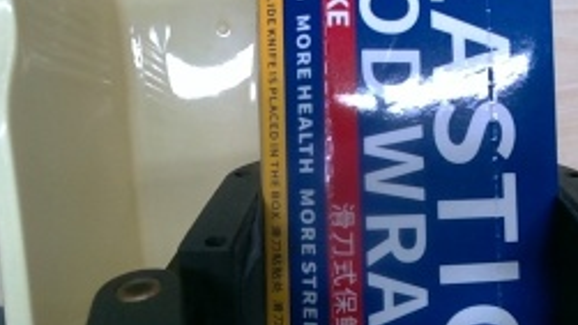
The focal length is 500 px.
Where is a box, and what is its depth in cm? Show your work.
Location: (404, 5)
Endpoints: (264, 168), (554, 161)
Apparent size = sqrt((554 - 264)**2 + (168 - 161)**2) = 290 px
Real size ~ 5.1 cm
Distance = focal length * real size / apparent size = 500 * 5.1 / 290 = 8.8 cm
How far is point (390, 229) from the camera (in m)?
0.09
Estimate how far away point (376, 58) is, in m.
0.09
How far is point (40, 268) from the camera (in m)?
0.21
